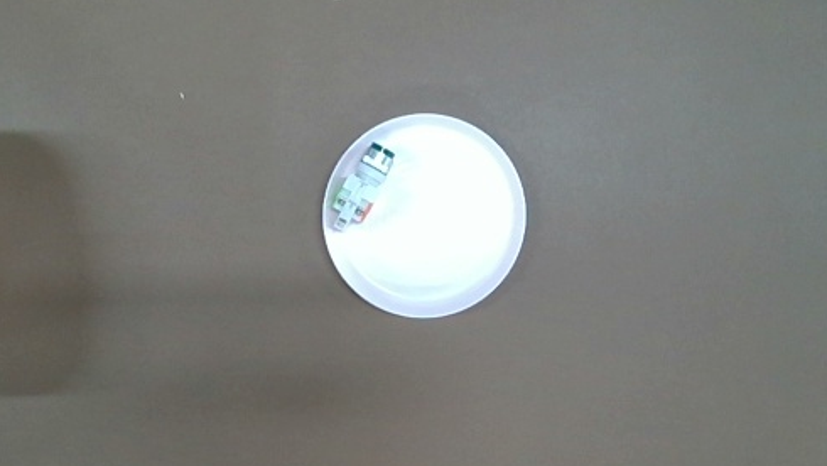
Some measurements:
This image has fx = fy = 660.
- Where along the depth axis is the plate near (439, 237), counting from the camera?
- 61.3 cm
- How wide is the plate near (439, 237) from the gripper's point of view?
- 18.6 cm
